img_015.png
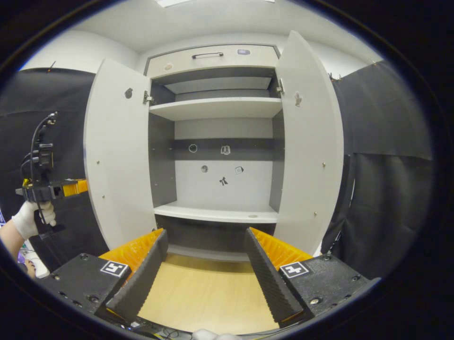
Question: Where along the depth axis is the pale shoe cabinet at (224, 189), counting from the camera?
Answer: around 82.7 cm

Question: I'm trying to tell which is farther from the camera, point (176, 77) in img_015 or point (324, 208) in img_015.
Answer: point (176, 77) in img_015

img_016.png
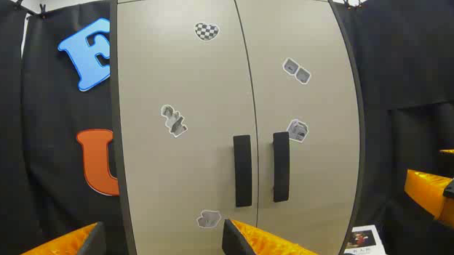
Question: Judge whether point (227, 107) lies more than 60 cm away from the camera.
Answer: no

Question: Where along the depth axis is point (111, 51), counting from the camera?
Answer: around 38.2 cm

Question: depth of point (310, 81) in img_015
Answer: around 21.7 cm

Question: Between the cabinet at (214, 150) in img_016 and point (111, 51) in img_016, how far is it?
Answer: around 29.3 cm

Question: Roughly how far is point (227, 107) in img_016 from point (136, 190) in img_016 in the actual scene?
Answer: around 24.4 cm

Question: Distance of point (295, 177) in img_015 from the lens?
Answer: around 37.6 cm

